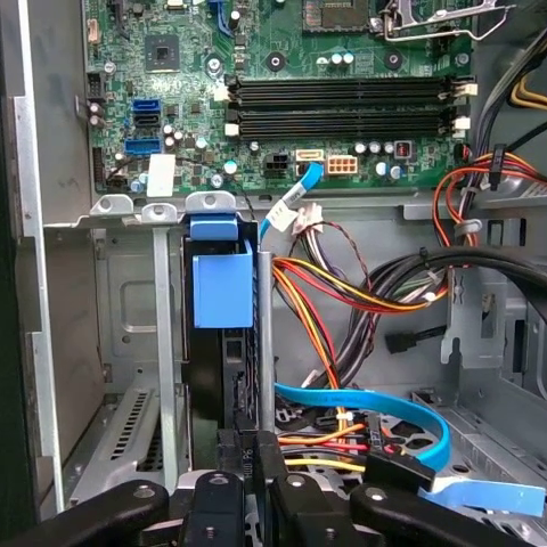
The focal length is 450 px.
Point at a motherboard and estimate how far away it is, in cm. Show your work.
Pixel: (252, 90)
Endpoints: (87, 97), (466, 97)
Size in the image = 466 - 87 = 379 px
True size ≈ 23.5 cm
Depth = focal length × true size / size in the image = 450 × 23.5 / 379 = 27.9 cm
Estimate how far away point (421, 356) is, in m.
0.32
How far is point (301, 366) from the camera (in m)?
0.32
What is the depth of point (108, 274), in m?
0.31
